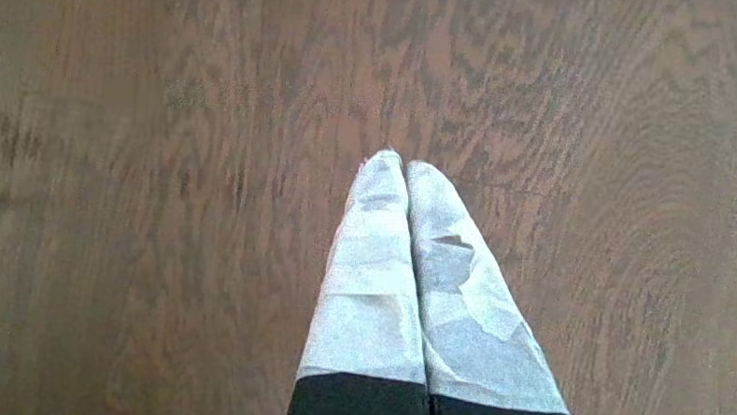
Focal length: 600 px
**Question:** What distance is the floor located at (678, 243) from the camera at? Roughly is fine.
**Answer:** Close to 56 cm.

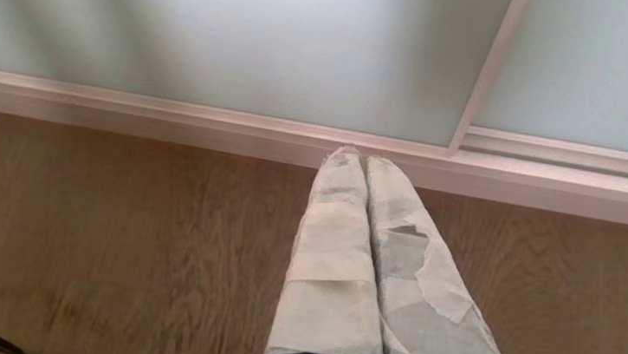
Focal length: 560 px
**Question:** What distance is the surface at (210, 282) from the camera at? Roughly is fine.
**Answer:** Close to 71 cm.

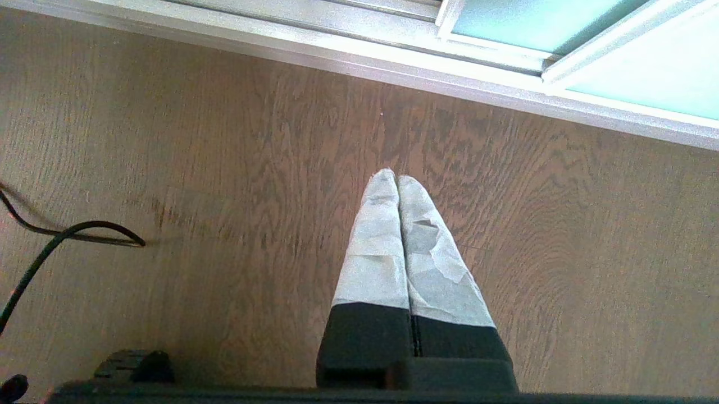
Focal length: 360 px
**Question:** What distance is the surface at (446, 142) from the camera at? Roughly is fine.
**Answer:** Close to 54 cm.

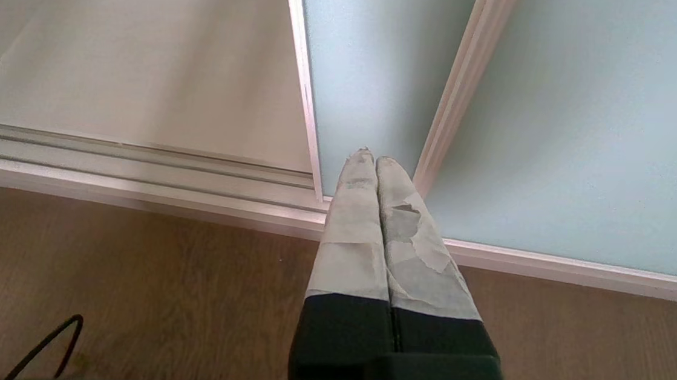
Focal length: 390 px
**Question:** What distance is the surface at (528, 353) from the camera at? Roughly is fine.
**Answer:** Close to 60 cm.

